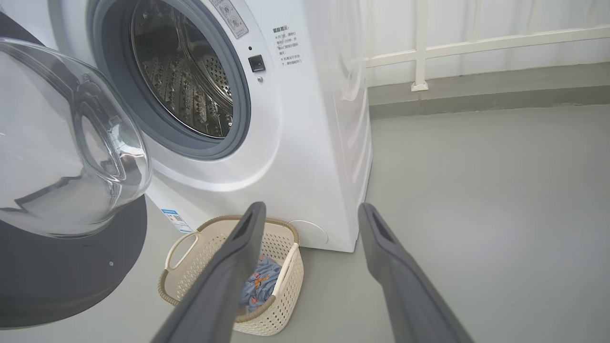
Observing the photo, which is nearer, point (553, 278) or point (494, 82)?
point (553, 278)

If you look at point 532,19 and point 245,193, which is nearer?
point 245,193

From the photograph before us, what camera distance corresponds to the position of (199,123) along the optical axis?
24.29 inches

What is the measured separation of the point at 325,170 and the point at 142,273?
0.689m

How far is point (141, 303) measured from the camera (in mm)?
636

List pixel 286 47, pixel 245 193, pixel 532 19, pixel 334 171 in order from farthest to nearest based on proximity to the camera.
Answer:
pixel 532 19 → pixel 245 193 → pixel 334 171 → pixel 286 47

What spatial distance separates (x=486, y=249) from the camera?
52.0 centimetres

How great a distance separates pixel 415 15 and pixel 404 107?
1.261 ft

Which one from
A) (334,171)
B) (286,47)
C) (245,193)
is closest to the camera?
(286,47)

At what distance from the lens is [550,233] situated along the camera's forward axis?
506 millimetres

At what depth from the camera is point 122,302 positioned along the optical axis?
652 millimetres

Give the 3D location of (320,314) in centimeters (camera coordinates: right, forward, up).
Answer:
(3.5, 50.3, -26.8)

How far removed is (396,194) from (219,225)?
527mm

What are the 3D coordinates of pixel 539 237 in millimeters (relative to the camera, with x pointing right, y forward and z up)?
(533, 508, -105)

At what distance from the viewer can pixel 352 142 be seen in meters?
0.530

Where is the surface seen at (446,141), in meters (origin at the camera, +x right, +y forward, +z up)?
(0.534, 0.869, 0.185)

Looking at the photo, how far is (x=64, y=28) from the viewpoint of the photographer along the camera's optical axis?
0.408 m

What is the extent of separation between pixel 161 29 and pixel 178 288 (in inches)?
25.99

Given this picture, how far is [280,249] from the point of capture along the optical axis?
60.8 centimetres

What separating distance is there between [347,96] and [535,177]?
0.608 meters

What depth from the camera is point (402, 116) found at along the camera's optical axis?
1089 millimetres

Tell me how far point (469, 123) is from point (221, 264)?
1.132 metres

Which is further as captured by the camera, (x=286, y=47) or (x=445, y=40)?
(x=445, y=40)
